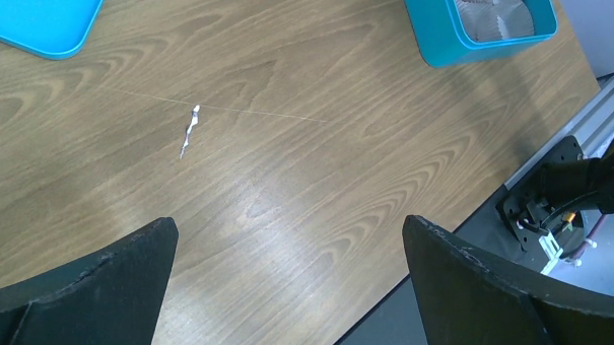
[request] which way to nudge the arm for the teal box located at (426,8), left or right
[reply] right
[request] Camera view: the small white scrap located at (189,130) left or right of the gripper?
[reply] left
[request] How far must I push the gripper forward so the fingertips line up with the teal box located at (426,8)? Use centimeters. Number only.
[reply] 34.6
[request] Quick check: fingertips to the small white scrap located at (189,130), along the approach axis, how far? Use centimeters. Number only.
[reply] 16.2
